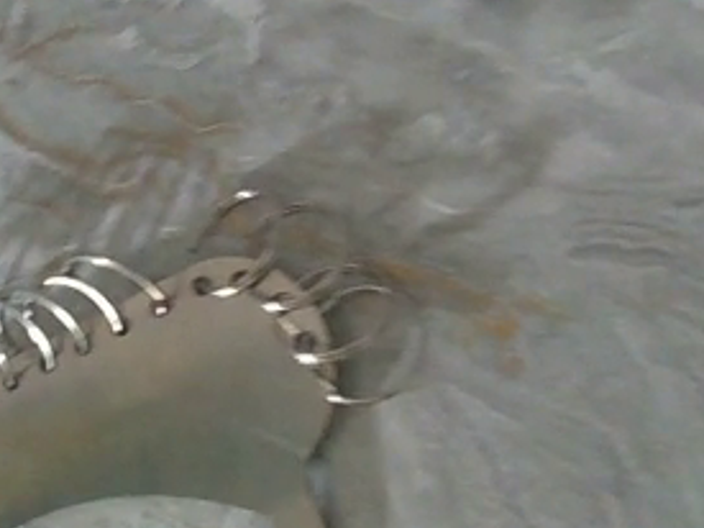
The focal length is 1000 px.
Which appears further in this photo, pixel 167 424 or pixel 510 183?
pixel 167 424

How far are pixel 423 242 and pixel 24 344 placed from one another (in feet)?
0.306

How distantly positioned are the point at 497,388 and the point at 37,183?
0.113m

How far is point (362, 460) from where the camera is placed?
0.184 m

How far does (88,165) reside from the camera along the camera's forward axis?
0.216m

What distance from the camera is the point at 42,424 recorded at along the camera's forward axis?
212 millimetres

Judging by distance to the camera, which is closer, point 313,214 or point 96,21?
point 313,214

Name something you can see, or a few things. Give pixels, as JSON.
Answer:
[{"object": "keyring", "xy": [111, 437]}]

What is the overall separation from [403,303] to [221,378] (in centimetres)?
4.0

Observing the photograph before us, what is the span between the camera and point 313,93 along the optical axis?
0.642ft

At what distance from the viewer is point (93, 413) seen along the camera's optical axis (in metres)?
0.207

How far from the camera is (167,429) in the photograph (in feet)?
0.652

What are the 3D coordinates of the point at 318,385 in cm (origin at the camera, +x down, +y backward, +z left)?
(2.3, -18.8, 0.6)

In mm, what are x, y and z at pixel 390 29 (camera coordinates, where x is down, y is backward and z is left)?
(-45, -190, -7)

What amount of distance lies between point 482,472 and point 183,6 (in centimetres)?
11.4

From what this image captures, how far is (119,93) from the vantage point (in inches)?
8.44

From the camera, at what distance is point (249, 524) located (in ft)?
0.627

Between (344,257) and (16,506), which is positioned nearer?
(344,257)
